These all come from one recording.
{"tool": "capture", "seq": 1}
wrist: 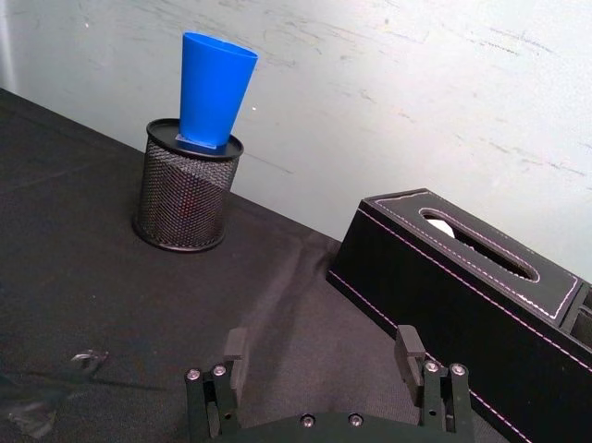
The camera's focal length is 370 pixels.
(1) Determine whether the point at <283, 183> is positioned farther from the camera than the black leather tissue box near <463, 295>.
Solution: yep
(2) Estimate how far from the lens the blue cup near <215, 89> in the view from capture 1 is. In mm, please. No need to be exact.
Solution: 293 mm
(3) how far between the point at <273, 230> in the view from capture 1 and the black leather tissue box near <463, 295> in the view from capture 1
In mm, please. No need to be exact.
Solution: 215 mm
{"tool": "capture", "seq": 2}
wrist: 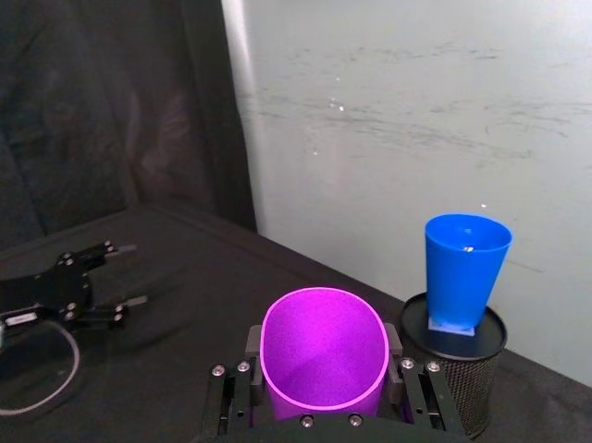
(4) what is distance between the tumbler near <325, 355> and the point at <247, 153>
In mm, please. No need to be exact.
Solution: 946 mm
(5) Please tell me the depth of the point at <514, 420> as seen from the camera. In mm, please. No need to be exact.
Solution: 321 mm
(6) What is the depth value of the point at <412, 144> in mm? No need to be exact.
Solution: 685 mm
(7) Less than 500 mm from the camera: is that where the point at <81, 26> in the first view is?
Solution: nope
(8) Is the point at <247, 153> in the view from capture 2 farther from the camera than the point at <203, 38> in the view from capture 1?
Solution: yep
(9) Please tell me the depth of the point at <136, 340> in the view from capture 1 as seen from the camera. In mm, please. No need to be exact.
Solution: 239 mm
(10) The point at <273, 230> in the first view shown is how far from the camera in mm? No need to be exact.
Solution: 417 mm
